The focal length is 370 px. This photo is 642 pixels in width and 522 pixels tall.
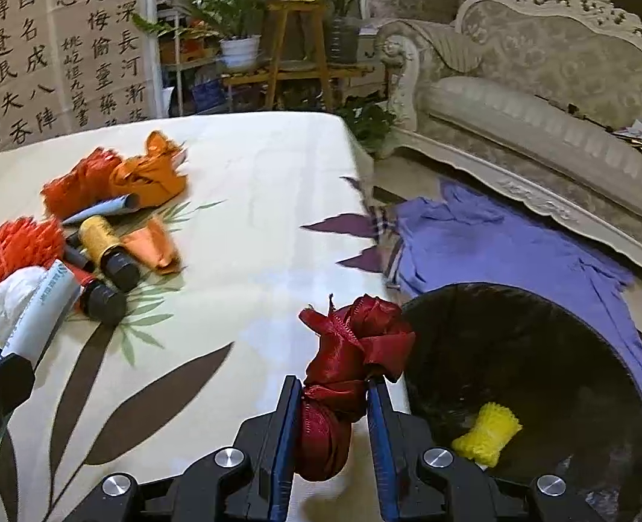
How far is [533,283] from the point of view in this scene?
3.694ft

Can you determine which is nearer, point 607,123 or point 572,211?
point 572,211

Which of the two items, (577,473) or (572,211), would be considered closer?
(577,473)

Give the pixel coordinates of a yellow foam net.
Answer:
(489, 432)

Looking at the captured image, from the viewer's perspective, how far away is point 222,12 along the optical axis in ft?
3.792

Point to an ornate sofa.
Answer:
(564,106)

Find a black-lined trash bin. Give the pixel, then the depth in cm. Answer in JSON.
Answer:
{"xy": [534, 366], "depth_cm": 32.4}

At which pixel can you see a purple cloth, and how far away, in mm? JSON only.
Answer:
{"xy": [486, 245], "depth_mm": 1280}

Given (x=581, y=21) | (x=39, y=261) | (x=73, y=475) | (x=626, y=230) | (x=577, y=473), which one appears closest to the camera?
(x=73, y=475)

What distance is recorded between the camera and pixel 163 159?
0.262m

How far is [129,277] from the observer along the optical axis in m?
0.199

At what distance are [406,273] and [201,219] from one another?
954 mm

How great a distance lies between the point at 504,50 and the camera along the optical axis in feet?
5.393

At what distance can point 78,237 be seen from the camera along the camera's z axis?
0.233 m

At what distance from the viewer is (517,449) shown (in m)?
0.314

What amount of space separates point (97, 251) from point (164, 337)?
7.8 centimetres

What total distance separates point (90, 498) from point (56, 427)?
11.4cm

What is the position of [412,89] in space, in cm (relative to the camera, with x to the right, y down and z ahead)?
(40.5, -79.1, 153.5)

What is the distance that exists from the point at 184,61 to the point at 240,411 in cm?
154.8

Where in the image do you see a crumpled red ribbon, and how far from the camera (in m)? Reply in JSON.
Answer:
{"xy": [353, 353], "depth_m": 0.116}

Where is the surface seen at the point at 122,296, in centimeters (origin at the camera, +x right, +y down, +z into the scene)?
(-10.9, 1.7, 18.4)

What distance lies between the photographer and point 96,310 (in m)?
0.174
